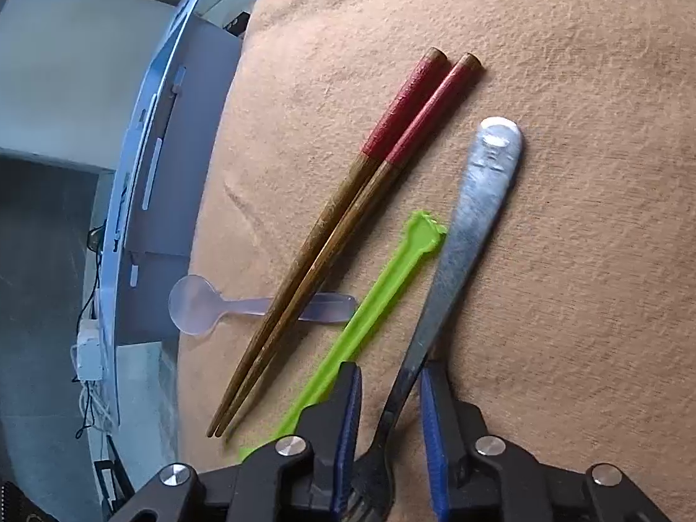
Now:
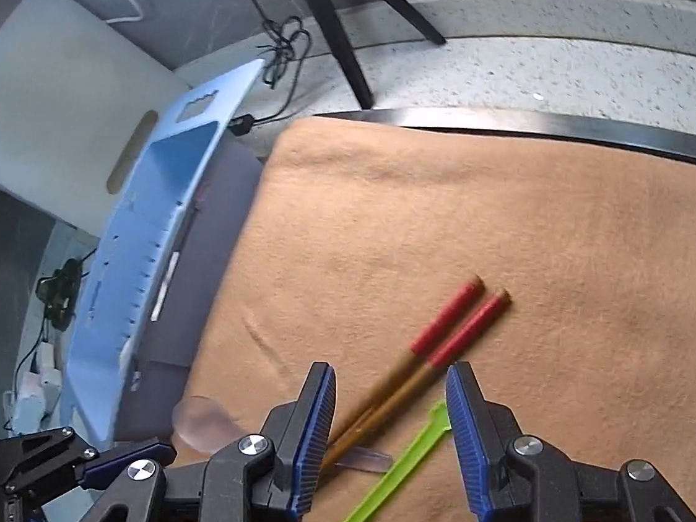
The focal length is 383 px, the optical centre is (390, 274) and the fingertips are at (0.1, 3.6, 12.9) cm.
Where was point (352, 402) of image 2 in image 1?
[309, 235]
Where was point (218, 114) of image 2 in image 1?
[187, 8]
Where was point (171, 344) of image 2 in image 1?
[167, 233]
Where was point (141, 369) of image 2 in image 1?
[138, 263]
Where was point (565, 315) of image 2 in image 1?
[557, 69]
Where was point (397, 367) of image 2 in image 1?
[349, 178]
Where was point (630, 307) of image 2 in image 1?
[648, 43]
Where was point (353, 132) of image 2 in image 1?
out of view
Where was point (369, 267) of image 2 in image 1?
[328, 85]
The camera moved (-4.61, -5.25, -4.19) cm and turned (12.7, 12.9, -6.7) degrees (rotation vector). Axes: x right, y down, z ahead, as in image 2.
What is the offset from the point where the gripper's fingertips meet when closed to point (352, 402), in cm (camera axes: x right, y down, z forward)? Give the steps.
In image 1: (309, 235)
Lens distortion: small
With the camera's turn undone = (309, 235) rotated by (-12.7, -12.9, 6.7) degrees = (213, 305)
Parallax in x = 213 − 352 = -139 px
Pixels from centre = 213 − 390 = -177 px
Depth = (focal length × move right − pixels from centre × move ahead) / parallax = (383 × (-4.61) − (-177) × (-4.19)) / (-139) = (-1765.63 − 741.63) / (-139) = -2507.26 / (-139) = 18.0 cm
Right of the camera ≈ -1.9 cm
Down from the camera ≈ 6.3 cm
Offset = (right, down, depth) − fingertips = (-1.9, 6.3, 18.0) − (0.1, 3.6, 12.9) = (-2.0, 2.7, 5.1) cm
Between the fingers? no
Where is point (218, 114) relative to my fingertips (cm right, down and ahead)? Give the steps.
In image 1: (187, 8)
Lens distortion: too large to triangulate
Estimated depth ≈ 25.6 cm
Right of the camera ≈ -13.3 cm
Down from the camera ≈ -12.4 cm
Offset = (right, down, depth) − fingertips = (-13.3, -12.4, 25.6) − (0.1, 3.6, 12.9) = (-13.4, -16.0, 12.7) cm
Between the fingers? no
